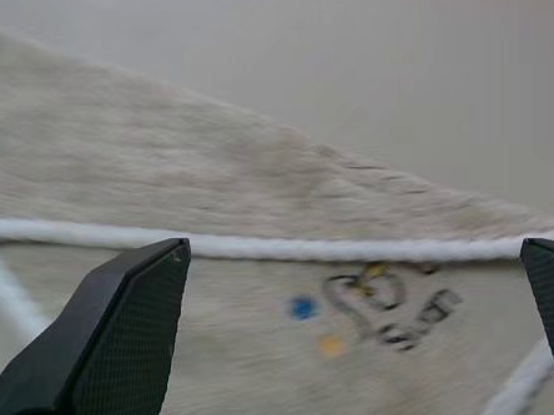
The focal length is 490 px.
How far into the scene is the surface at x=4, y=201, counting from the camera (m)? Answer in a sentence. The surface at x=4, y=201 has a depth from the camera of 0.214 metres.
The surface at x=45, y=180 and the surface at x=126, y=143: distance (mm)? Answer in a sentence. The 3D distance between the surface at x=45, y=180 and the surface at x=126, y=143 comes to 38 millimetres.
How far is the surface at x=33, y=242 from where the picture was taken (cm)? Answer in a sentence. From the viewpoint of this photo, the surface at x=33, y=242 is 20.2 centimetres away.
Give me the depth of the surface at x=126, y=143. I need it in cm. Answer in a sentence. From where the picture was taken, the surface at x=126, y=143 is about 23.5 centimetres away.
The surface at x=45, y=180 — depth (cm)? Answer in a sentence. The camera is separated from the surface at x=45, y=180 by 22.1 centimetres.
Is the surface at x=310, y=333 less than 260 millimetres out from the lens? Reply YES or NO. YES
